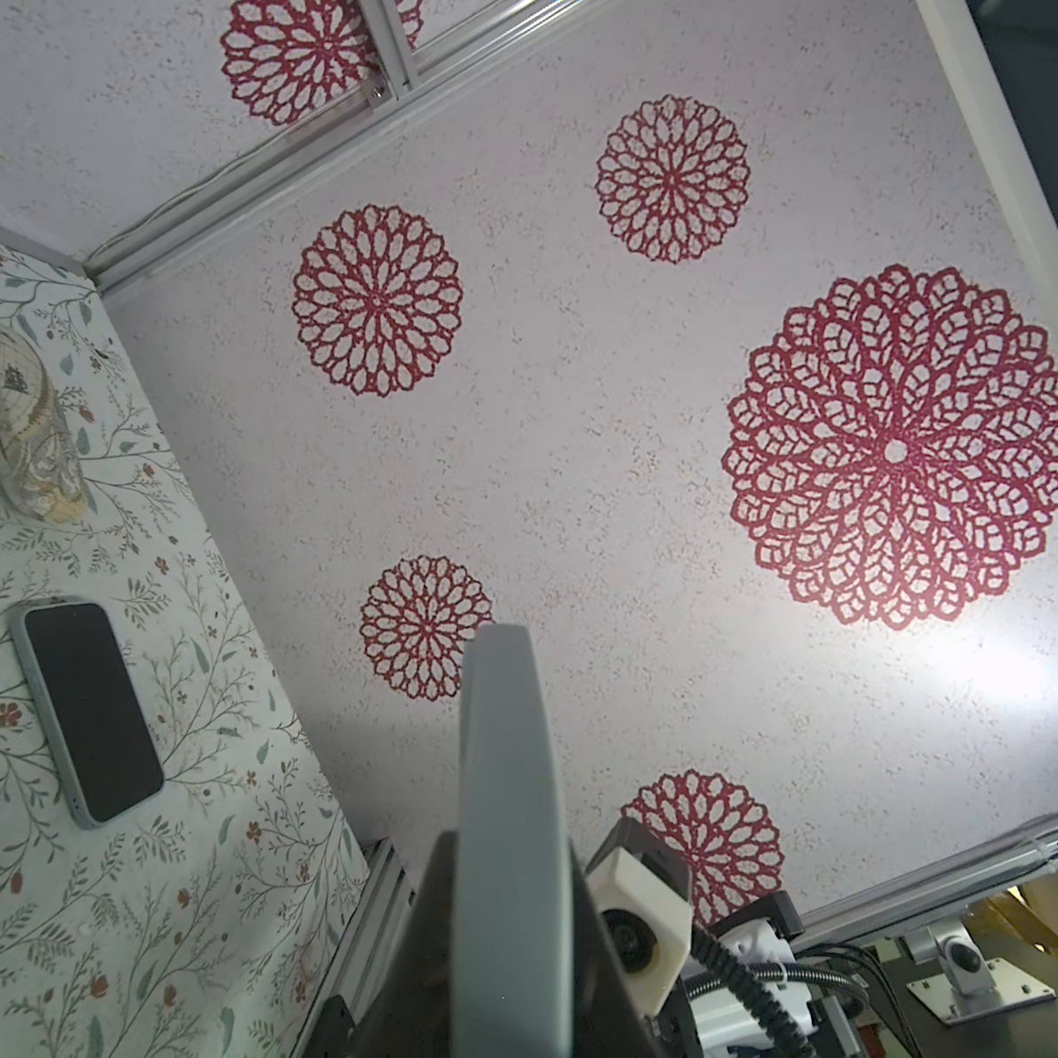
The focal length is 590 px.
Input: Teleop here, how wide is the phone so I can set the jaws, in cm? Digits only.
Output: 6.6
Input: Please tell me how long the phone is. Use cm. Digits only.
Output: 14.9
